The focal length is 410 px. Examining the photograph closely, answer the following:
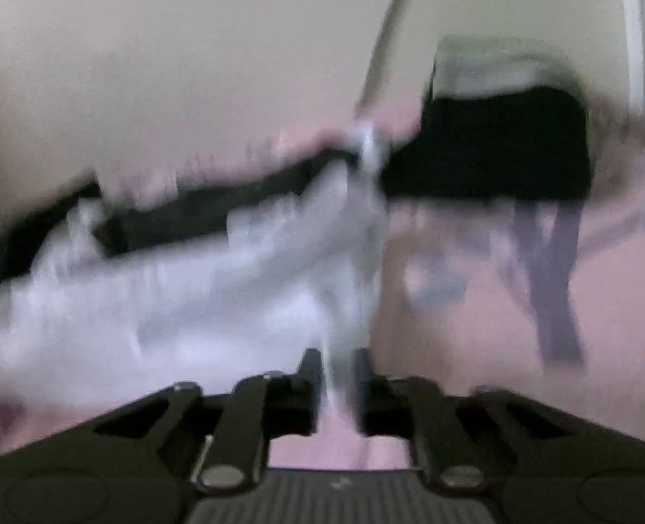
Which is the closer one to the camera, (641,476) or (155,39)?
(641,476)

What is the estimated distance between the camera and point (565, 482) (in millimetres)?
49

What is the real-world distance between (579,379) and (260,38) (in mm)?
682

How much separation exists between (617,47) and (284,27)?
60.4 cm

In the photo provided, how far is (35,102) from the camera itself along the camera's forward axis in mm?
730

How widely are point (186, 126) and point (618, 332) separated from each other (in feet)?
2.57

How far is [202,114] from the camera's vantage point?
72.9 centimetres

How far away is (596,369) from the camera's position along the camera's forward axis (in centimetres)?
27.3

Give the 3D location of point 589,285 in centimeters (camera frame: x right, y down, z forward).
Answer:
(27.1, 2.4, 34.8)

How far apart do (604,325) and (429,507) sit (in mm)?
351

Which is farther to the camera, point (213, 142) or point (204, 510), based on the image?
point (213, 142)

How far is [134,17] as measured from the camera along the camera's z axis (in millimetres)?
613

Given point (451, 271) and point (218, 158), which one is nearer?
point (451, 271)

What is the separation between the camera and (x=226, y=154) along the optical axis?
778mm

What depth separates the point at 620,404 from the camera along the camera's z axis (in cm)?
23.9

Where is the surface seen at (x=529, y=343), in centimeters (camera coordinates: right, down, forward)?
(18.0, 7.2, 31.7)

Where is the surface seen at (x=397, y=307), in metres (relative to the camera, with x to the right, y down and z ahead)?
(0.076, 0.046, 0.402)

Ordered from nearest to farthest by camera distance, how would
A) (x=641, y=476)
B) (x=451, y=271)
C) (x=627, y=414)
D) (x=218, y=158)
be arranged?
1. (x=641, y=476)
2. (x=627, y=414)
3. (x=451, y=271)
4. (x=218, y=158)

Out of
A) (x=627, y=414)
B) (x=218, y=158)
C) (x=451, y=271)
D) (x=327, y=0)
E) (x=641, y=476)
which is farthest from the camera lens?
(x=218, y=158)

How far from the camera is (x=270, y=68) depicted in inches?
25.99

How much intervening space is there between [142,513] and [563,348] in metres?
0.35

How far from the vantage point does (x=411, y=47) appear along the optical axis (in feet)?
1.96

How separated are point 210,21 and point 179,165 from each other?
31.2 cm
